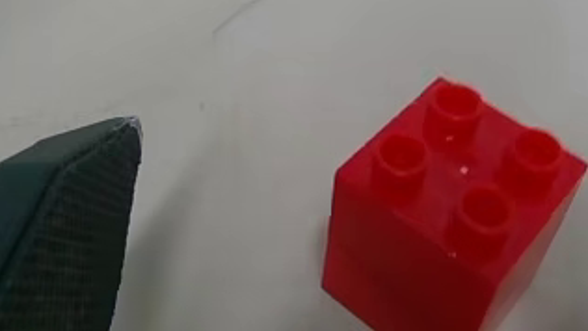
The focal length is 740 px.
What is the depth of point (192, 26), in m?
0.185
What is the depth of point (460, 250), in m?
0.103
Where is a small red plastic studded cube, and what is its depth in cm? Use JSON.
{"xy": [453, 225], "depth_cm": 10.3}
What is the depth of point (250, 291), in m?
0.134
